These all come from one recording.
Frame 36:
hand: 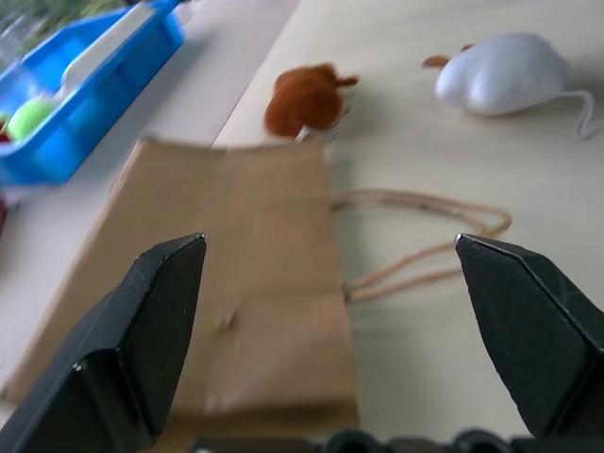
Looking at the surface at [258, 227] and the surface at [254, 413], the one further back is the surface at [258, 227].
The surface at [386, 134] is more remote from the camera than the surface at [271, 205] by 4.5 centimetres.
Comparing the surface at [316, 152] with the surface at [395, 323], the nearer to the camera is the surface at [395, 323].
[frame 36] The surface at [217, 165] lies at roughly 27.7 centimetres from the camera.
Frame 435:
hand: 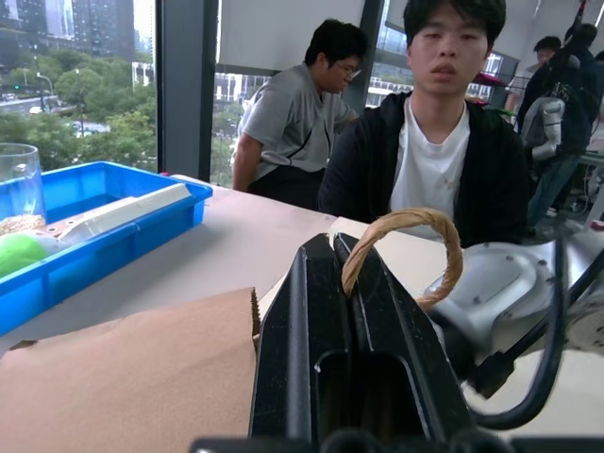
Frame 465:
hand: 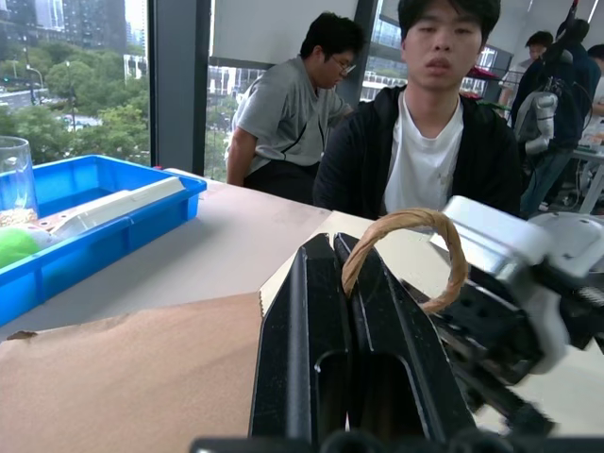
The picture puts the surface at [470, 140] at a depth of 85.1 centimetres.
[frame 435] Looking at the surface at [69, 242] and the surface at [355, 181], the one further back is the surface at [355, 181].
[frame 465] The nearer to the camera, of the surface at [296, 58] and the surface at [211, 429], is the surface at [211, 429].
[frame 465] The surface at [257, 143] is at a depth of 104.6 centimetres.
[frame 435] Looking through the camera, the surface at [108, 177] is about 65.4 centimetres away.
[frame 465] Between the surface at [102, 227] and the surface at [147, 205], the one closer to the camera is the surface at [102, 227].
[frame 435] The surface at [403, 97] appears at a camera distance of 87.6 centimetres.
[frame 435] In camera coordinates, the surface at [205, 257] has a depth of 50.9 centimetres.
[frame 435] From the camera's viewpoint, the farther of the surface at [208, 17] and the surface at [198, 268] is the surface at [208, 17].
